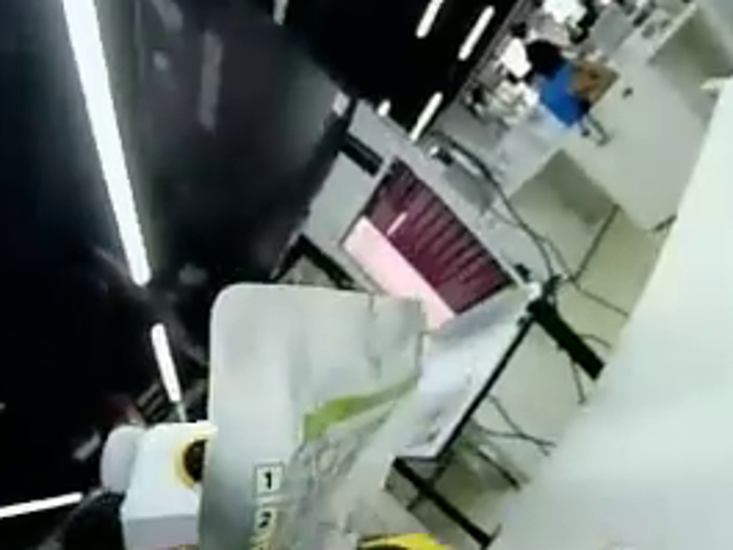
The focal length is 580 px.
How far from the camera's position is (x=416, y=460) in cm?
67.7

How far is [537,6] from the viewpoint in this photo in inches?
198.93

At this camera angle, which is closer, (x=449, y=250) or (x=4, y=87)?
(x=449, y=250)

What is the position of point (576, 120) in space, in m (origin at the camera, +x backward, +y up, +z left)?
(-2.908, 0.809, -1.152)

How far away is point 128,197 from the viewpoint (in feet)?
11.043

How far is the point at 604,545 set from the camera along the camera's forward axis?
0.426 m

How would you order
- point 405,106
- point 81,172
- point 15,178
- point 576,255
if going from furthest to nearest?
point 405,106 → point 576,255 → point 81,172 → point 15,178

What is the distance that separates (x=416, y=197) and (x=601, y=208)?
319.6 centimetres

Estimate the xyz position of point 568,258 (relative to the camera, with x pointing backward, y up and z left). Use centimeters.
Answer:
(-372.9, 11.4, -135.6)

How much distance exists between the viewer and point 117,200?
10.868ft

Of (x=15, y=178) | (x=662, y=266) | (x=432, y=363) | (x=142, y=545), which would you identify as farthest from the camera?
(x=15, y=178)

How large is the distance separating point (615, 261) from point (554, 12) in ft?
9.619

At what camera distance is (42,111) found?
7.797ft

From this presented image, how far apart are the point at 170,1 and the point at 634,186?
8.966 feet

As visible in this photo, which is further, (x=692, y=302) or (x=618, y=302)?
(x=618, y=302)

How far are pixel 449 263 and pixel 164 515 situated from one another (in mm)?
617

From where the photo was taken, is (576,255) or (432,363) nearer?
(432,363)

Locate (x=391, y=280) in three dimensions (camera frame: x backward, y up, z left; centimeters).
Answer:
(-96.6, -0.9, -4.2)

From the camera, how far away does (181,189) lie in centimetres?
110.5

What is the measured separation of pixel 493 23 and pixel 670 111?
3616 millimetres

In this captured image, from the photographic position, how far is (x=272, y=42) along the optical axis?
59.5cm

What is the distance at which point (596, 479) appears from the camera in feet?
1.719

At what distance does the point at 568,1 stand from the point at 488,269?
5112 millimetres
